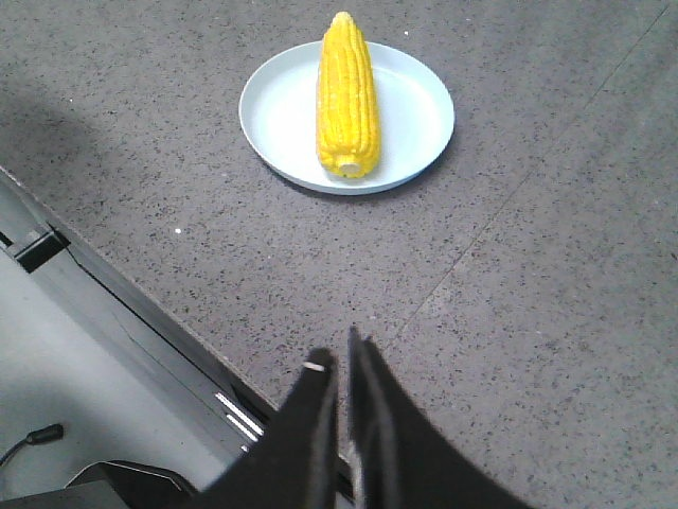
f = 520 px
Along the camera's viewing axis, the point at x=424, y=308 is 36.6 cm out.
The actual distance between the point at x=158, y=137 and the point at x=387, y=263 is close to 22.6 cm.
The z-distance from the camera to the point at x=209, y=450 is 108.5 cm.
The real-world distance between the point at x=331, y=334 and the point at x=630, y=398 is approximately 19.5 cm.
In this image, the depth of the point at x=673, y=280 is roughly 38.6 cm.
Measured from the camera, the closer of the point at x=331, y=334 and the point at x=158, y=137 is the point at x=331, y=334.
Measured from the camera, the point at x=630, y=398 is 33.5 cm away.
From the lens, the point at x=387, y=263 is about 38.5 cm away.
